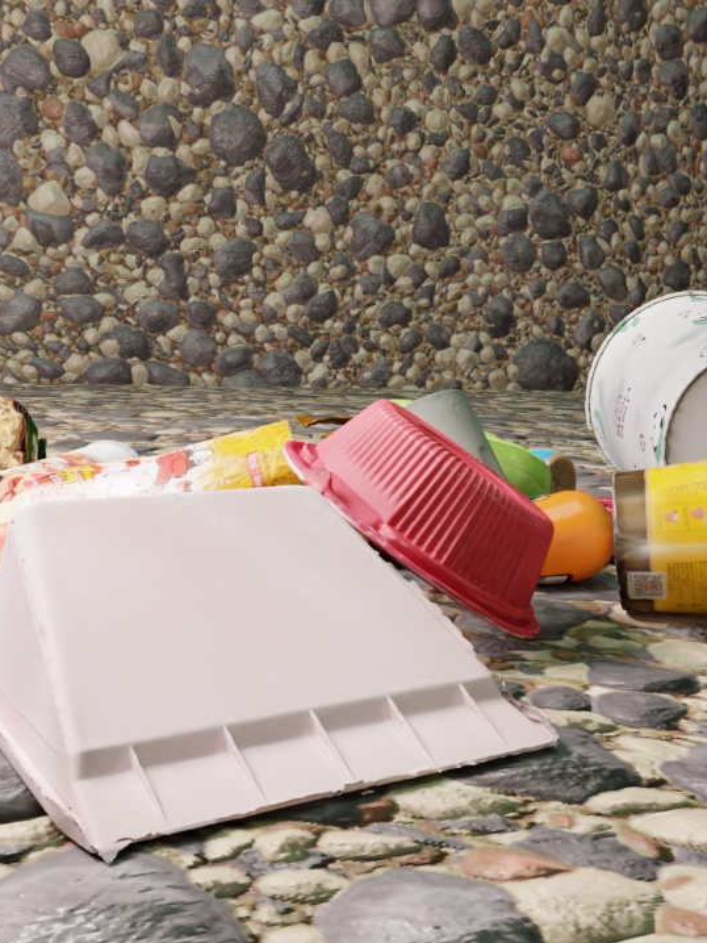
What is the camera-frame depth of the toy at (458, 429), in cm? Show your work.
Edge pixels: (298, 416), (547, 494)
Real size across the view ≈ 24.3 cm
Size in the image = √((547 - 298)² + (494 - 416)²) = 261 px
Focal length ≈ 1210 px
Depth = focal length · real size / size in the image = 1210 · 24.3 / 261 = 112.7 cm
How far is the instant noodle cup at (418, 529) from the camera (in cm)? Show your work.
Edge pixels: (285, 444), (539, 628)
Real size across the view ≈ 19.1 cm
Size in the image = √((539 - 285)² + (628 - 444)²) = 314 px
Depth = focal length · real size / size in the image = 1210 · 19.1 / 314 = 73.6 cm
